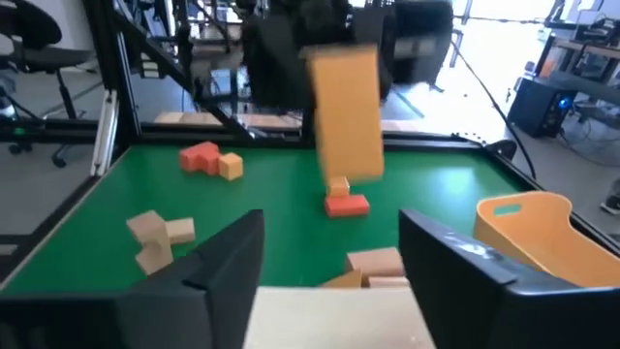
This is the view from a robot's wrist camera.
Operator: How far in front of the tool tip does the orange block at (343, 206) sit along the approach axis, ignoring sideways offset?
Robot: 30.7 cm.
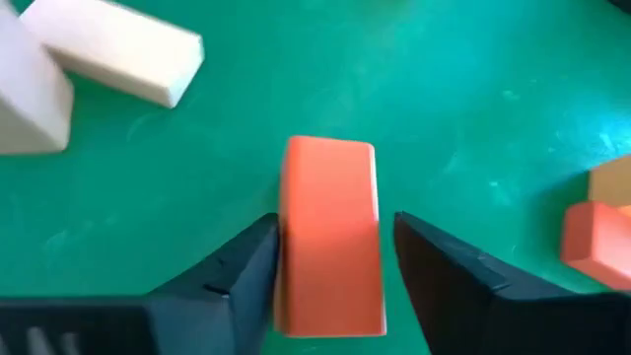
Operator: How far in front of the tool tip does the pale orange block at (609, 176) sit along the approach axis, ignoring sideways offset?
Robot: 4.4 cm.
